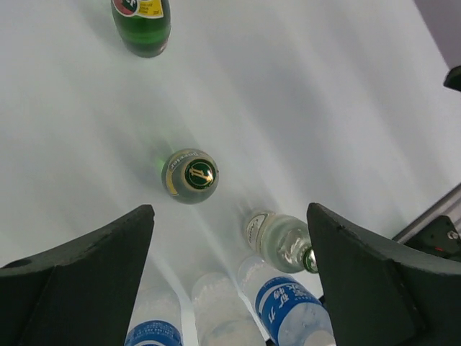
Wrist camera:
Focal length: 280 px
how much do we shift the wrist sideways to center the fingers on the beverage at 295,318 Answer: 6.0 centimetres to the right.
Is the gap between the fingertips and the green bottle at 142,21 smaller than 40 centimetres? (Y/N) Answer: Y.
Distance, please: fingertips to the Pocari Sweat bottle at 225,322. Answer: About 17.8 centimetres.
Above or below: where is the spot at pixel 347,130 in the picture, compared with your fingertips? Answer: Above.
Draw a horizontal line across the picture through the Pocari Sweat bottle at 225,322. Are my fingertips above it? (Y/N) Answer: Y.
